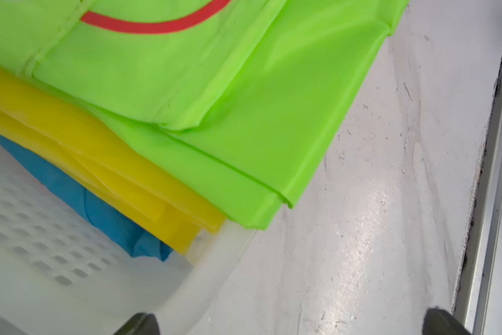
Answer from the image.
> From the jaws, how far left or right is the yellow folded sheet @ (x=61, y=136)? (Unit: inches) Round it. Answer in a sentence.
To line the gripper up with the yellow folded sheet @ (x=61, y=136), it needs to move 4 inches to the left.
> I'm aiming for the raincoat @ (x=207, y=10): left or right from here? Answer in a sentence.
To reach the raincoat @ (x=207, y=10), the hand has to go left.
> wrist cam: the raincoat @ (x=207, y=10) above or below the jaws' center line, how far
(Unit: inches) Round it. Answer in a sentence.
In gripper coordinates, the vertical delta from the gripper's pointing axis to the raincoat @ (x=207, y=10) is 3 inches up.
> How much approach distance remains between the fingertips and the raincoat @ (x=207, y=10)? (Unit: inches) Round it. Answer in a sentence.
Along where the gripper points, the separation between its tips and the raincoat @ (x=207, y=10) is 4 inches.
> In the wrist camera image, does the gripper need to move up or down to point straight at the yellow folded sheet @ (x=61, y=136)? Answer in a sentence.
In the gripper's camera frame, the direction toward the yellow folded sheet @ (x=61, y=136) is up.
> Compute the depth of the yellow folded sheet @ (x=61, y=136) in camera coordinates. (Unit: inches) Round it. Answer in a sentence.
From the lens, the yellow folded sheet @ (x=61, y=136) is about 6 inches away.
